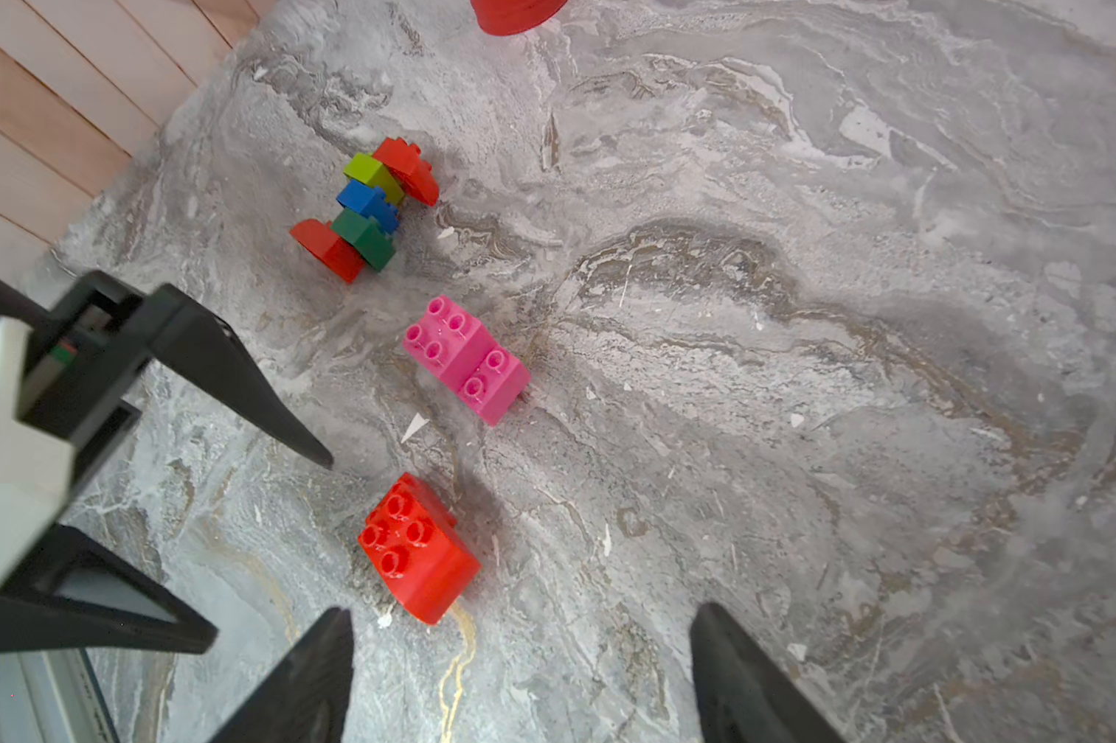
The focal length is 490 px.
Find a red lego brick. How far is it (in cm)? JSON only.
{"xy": [409, 538], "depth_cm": 21.7}
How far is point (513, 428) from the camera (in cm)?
27.2
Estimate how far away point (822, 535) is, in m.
0.203
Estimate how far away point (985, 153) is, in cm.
24.5
